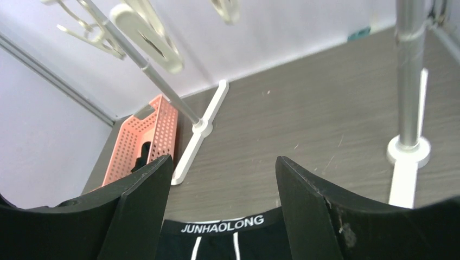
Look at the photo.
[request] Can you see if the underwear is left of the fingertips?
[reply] No
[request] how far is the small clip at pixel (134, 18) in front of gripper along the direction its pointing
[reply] ~5.2 cm
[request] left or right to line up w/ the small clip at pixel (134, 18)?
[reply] Left
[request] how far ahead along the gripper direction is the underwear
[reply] ~5.1 cm
